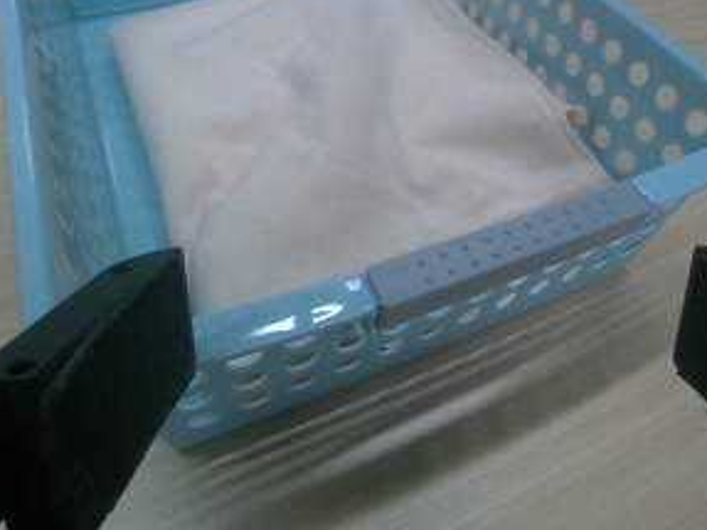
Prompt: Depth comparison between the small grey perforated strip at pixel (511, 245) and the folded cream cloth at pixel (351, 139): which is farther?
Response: the folded cream cloth

